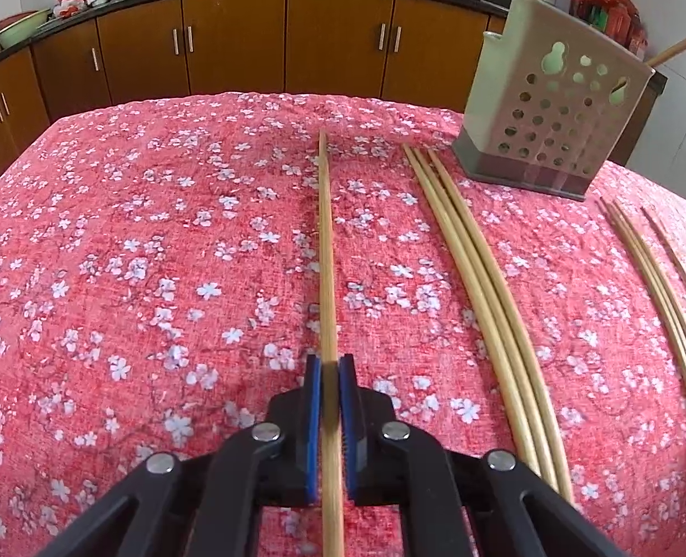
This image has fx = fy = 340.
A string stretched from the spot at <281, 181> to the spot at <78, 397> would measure 16 cm.
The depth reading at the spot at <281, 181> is 20 cm.
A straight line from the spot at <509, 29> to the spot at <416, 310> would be 18 cm long.
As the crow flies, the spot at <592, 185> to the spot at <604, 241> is 10 cm.
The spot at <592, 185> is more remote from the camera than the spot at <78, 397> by 17 cm.
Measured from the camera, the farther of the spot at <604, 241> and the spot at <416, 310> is the spot at <604, 241>.
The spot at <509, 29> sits 15 cm from the camera.
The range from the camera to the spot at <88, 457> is 9 cm.
